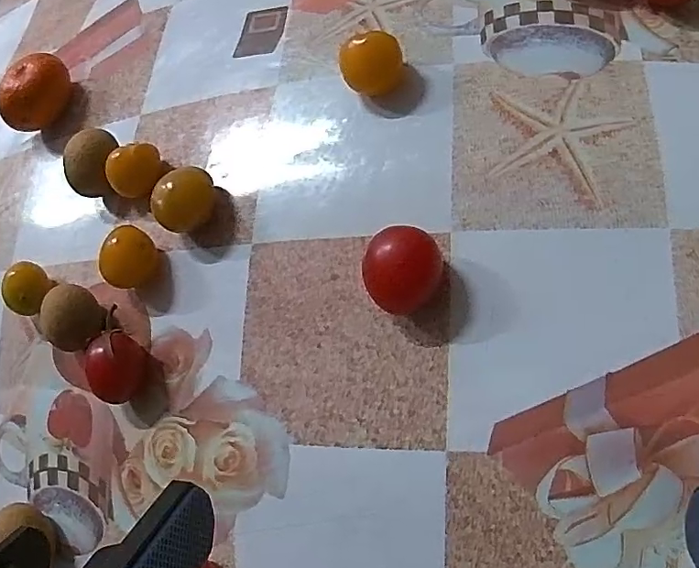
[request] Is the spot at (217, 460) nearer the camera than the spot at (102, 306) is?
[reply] Yes
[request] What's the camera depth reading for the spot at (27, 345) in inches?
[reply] 8.3 in
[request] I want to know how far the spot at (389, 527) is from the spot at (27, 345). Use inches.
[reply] 6.6 in
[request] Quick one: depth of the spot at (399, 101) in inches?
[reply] 7.2 in
